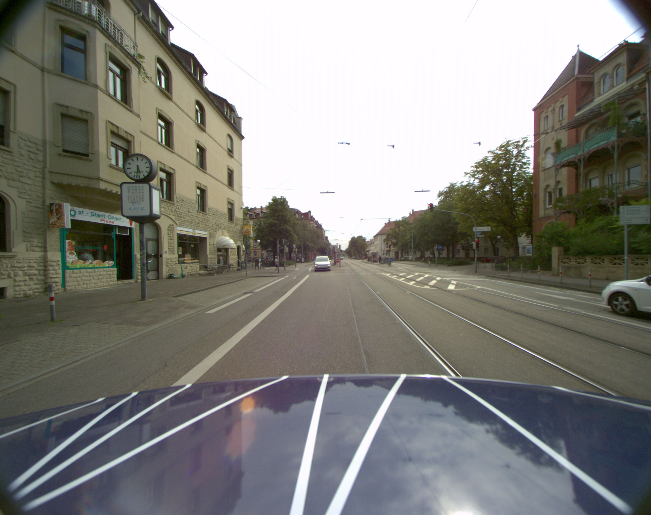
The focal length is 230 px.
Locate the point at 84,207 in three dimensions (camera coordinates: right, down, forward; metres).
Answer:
(-10.52, -2.26, 9.94)

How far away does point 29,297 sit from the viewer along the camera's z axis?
26.7 ft

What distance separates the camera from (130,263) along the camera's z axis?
12082mm

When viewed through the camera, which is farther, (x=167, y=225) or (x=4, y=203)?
(x=167, y=225)

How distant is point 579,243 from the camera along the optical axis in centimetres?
1401

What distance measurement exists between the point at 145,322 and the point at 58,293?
19.8ft

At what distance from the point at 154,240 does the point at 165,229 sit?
3.52ft

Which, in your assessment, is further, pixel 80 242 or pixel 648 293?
pixel 80 242

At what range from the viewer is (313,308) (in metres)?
7.69

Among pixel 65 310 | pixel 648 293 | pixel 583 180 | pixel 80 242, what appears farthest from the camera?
pixel 583 180

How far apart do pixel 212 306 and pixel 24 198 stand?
7545mm

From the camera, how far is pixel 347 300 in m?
8.68

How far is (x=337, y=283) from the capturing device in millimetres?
14457

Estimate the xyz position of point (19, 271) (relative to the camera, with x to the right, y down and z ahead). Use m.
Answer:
(-10.63, 0.38, 7.91)

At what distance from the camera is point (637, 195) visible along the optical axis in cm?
1600

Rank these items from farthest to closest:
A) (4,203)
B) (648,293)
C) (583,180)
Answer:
(583,180) → (4,203) → (648,293)

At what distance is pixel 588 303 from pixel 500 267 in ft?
51.4

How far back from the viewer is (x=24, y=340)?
4668 millimetres

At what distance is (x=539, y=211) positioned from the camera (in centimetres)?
2372

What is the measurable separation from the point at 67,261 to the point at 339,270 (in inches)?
817

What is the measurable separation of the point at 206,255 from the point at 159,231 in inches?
204

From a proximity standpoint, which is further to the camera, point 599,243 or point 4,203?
point 599,243

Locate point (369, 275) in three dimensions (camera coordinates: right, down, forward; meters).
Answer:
(3.55, 1.27, 19.18)
